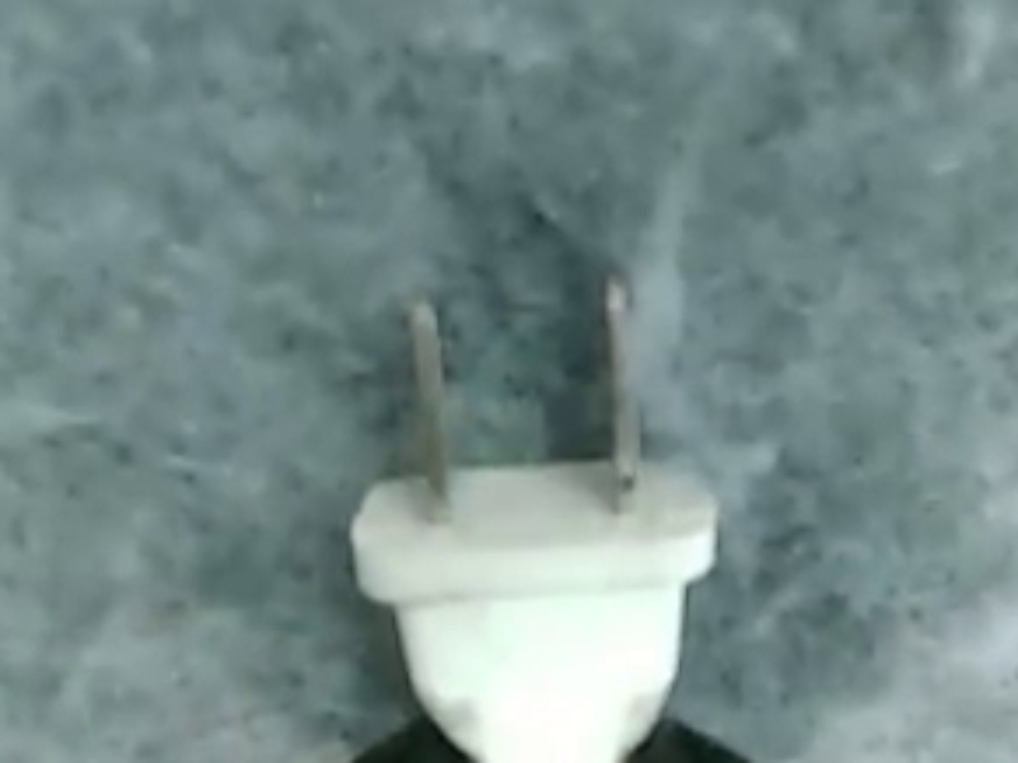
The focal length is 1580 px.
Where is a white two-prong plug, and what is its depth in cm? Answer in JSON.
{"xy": [533, 582], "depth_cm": 11.7}
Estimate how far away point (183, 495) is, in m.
0.13
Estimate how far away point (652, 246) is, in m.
0.13
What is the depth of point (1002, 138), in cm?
12.9
